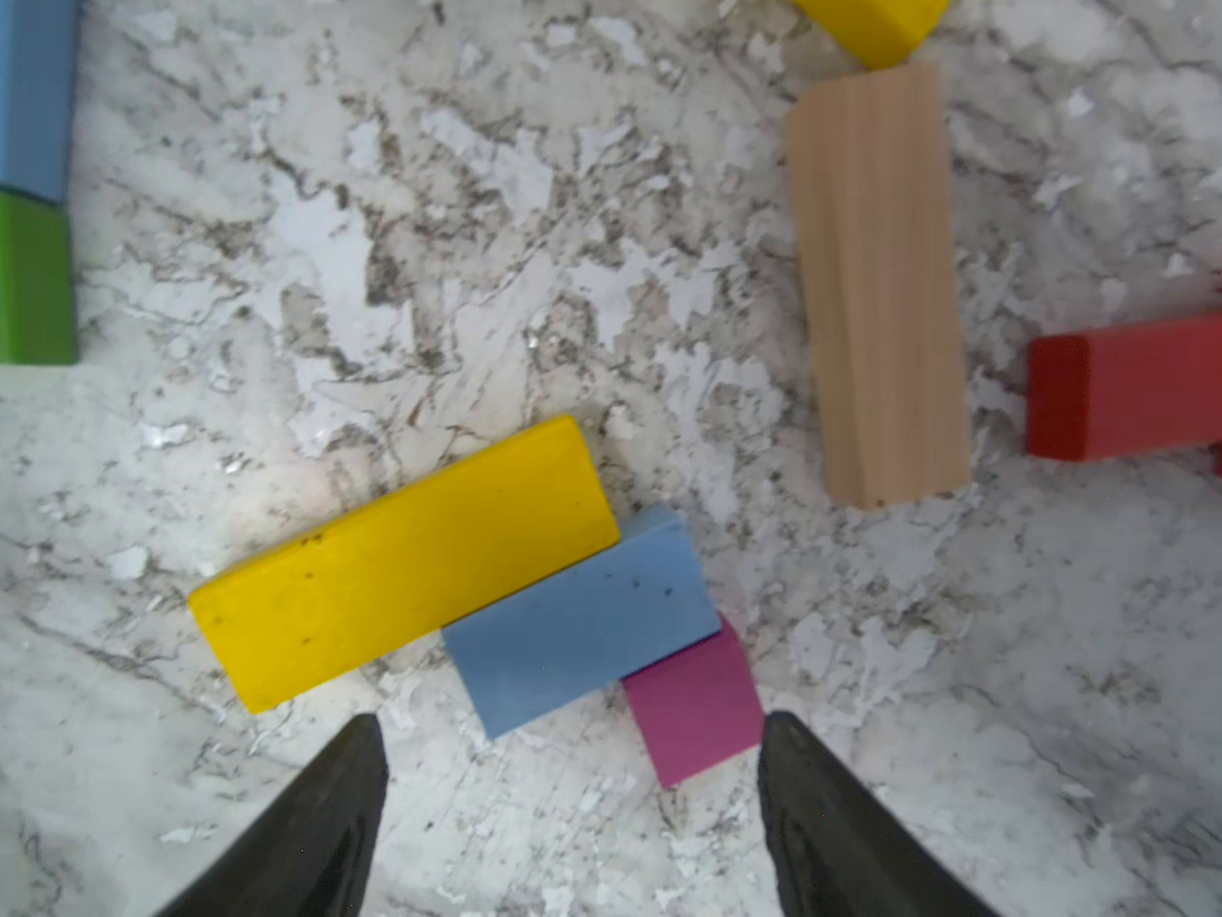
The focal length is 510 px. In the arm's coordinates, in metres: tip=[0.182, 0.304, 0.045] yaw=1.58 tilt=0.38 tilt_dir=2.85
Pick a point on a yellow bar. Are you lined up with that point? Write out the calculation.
Yellow bar: pixel (364, 584)
Going straight down, the gripper lands at: (549, 677)
Offset right in the picture: about -0.041 m
Offset up in the picture: about 0.022 m
Picture right, in the arm's axes = (cos(yaw), sin(yaw)) = (cos(1.58), sin(1.58)) = (-0.009, 1.000)
Picture up, in the arm's axes = (-sin(yaw), cos(yaw)) = (-1.000, -0.009)
Move = offset right * picture right + offset up * picture up = -0.041 * (-0.009, 1.000) + 0.022 * (-1.000, -0.009) = (-0.022, -0.041) m
Target = tip + move = (0.182, 0.304) + (-0.022, -0.041) = (0.160, 0.263) m
Distance to move = sqrt((-0.022)^2 + (-0.041)^2) = 0.047 m
Lined up (within 0.02 m)? 0.047 >= 0.02, so no
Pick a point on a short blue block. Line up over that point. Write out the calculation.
Short blue block: pixel (603, 619)
Going straight down, the gripper lands at: (549, 677)
Offset right in the picture: about 0.012 m
Offset up in the picture: about 0.013 m
Picture right, in the arm's axes = (cos(yaw), sin(yaw)) = (cos(1.58), sin(1.58)) = (-0.009, 1.000)
Picture up, in the arm's axes = (-sin(yaw), cos(yaw)) = (-1.000, -0.009)
Move = offset right * picture right + offset up * picture up = 0.012 * (-0.009, 1.000) + 0.013 * (-1.000, -0.009) = (-0.013, 0.012) m
Target = tip + move = (0.182, 0.304) + (-0.013, 0.012) = (0.169, 0.316) m
Distance to move = sqrt((-0.013)^2 + 0.012^2) = 0.018 m
Lined up to begin with (within 0.02 m)? 0.018 < 0.02, so yes
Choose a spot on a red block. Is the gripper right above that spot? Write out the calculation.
Red block: pixel (1153, 387)
Going straight down, the gripper lands at: (549, 677)
Offset right in the picture: about 0.148 m
Offset up in the picture: about 0.065 m
Picture right, in the arm's axes = (cos(yaw), sin(yaw)) = (cos(1.58), sin(1.58)) = (-0.009, 1.000)
Picture up, in the arm's axes = (-sin(yaw), cos(yaw)) = (-1.000, -0.009)
Move = offset right * picture right + offset up * picture up = 0.148 * (-0.009, 1.000) + 0.065 * (-1.000, -0.009) = (-0.066, 0.147) m
Target = tip + move = (0.182, 0.304) + (-0.066, 0.147) = (0.116, 0.451) m
Distance to move = sqrt((-0.066)^2 + 0.147^2) = 0.161 m
Lined up (within 0.02 m)? 0.161 >= 0.02, so no
